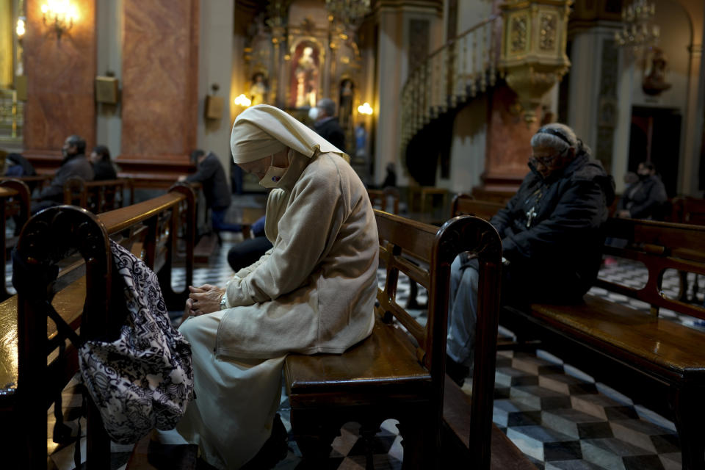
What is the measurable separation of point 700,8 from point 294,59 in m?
11.1

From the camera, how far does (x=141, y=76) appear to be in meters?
8.20

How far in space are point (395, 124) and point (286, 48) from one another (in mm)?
4957

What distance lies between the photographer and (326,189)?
185 cm

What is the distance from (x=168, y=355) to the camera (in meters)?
1.58

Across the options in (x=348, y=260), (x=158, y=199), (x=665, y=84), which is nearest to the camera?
(x=348, y=260)

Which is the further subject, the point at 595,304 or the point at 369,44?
the point at 369,44

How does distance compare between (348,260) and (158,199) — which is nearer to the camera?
(348,260)

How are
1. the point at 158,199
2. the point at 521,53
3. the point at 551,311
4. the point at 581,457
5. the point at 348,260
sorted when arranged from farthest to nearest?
the point at 521,53 → the point at 158,199 → the point at 551,311 → the point at 581,457 → the point at 348,260

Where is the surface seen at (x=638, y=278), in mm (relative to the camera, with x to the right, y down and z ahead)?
(3477, 531, 6898)

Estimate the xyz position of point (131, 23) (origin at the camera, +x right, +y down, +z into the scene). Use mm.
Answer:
(-3146, -3010, 8062)

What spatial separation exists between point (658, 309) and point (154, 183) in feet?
22.8

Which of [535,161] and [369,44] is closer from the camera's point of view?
[535,161]

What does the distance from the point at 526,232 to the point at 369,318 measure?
4.43 ft

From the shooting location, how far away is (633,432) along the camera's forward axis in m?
2.64

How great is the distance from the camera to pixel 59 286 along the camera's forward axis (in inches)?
78.7

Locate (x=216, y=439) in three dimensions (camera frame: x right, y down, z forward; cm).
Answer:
(-48, 72, 198)

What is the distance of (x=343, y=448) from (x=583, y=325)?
3.91 ft

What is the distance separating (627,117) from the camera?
13234mm

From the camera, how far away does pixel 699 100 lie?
388 inches

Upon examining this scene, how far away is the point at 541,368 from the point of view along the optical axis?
3533mm

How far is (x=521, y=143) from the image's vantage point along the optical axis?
32.3 feet

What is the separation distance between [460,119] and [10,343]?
9.75 metres
